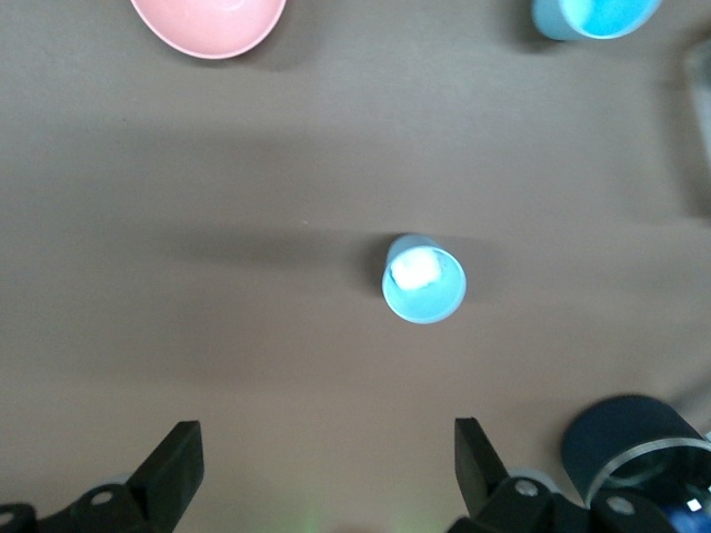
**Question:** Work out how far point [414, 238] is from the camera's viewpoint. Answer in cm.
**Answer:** 46.2

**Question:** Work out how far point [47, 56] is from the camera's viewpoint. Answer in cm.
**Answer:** 40.5

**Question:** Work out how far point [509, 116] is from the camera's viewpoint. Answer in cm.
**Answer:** 42.5

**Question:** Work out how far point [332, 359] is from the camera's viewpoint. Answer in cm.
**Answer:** 52.6

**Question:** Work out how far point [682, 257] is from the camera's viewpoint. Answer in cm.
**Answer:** 47.7

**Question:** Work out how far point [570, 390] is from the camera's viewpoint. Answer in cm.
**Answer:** 54.3

